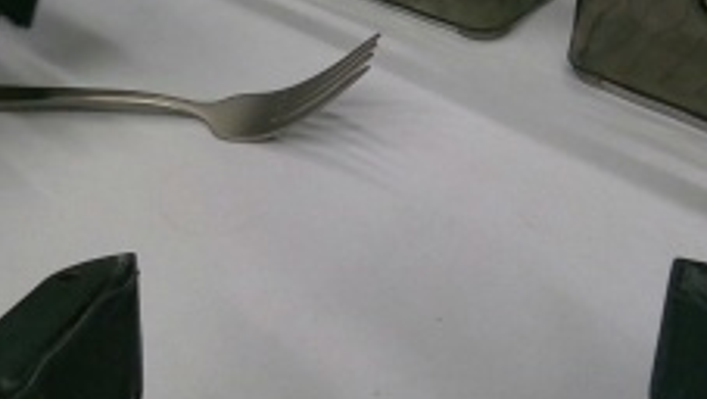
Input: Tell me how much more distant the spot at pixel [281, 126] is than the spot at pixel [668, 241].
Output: 4.6 cm.
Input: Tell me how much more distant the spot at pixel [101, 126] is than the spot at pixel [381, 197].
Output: 3.8 cm.
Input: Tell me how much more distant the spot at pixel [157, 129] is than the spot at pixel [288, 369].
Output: 6.9 cm.
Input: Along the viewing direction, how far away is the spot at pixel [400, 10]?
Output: 25.4 cm.
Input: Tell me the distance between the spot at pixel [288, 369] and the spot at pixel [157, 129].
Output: 10.4 cm.
